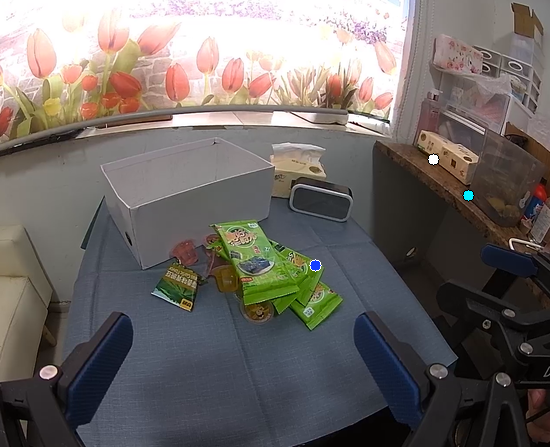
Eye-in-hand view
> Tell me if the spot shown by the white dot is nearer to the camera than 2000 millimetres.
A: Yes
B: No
A: Yes
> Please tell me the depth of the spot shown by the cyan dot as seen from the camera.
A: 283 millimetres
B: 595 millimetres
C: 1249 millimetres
B: 595 millimetres
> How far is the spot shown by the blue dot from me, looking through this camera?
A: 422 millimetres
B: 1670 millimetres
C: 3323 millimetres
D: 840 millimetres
A: 422 millimetres
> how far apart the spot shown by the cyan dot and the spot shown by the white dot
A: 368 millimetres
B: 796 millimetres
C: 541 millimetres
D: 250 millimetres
D: 250 millimetres
